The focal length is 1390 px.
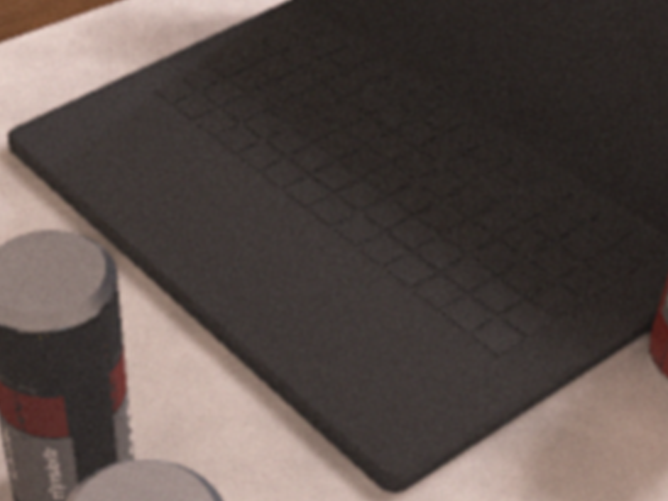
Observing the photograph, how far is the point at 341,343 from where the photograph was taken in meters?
0.645

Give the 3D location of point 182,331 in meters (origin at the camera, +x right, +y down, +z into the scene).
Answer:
(-0.072, 0.038, 0.663)

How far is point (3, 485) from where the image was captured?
0.588 meters

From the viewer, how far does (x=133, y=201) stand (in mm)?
714

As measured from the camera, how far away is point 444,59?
30.82 inches

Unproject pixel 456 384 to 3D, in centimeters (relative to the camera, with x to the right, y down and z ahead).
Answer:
(5.3, 6.0, 62.9)

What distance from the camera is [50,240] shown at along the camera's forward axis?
1.665 ft

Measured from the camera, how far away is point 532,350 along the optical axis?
64.7 cm

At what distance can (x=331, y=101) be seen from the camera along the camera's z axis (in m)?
0.781

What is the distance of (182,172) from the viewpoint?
73.3 cm

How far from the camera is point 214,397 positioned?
2.075 ft

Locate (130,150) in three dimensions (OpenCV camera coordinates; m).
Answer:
(-0.108, -0.054, 0.745)
